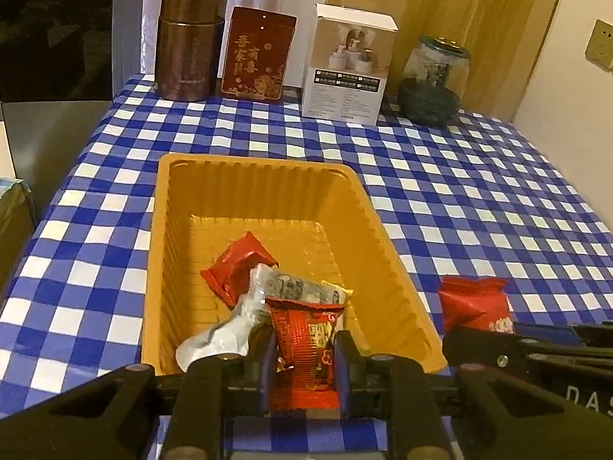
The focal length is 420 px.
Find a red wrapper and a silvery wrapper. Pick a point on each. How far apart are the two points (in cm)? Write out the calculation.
Red wrapper: pixel (235, 266), depth: about 35.7 cm
Silvery wrapper: pixel (229, 330), depth: about 30.6 cm
Gap in the image plane: about 4.5 cm
Depth gap = 35.7 - 30.6 = 5.1 cm
Straight-line distance = sqrt(gap in the image plane^2 + depth gap^2) = sqrt(4.5^2 + 5.1^2) = 6.8 cm
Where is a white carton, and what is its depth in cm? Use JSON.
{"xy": [349, 64], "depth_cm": 63.5}
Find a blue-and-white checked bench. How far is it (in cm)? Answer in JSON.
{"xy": [484, 198], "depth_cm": 59.9}
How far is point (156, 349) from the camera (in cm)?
24.3
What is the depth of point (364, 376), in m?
0.099
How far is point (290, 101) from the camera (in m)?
0.733
